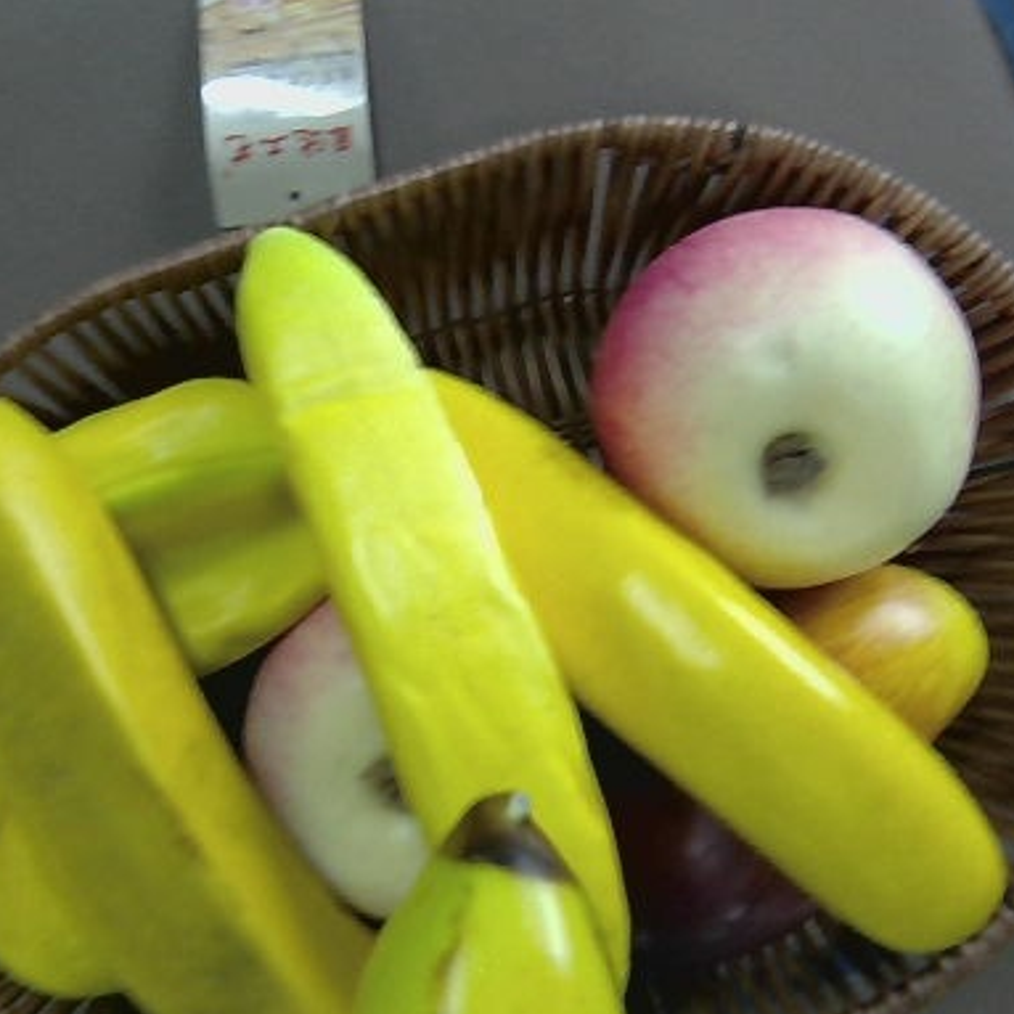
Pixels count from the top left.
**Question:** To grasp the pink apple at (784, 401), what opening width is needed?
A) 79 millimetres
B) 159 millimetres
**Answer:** A

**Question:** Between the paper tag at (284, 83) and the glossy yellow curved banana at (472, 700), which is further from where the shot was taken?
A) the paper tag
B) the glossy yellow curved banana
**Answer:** A

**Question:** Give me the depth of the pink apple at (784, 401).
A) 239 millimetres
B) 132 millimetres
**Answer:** A

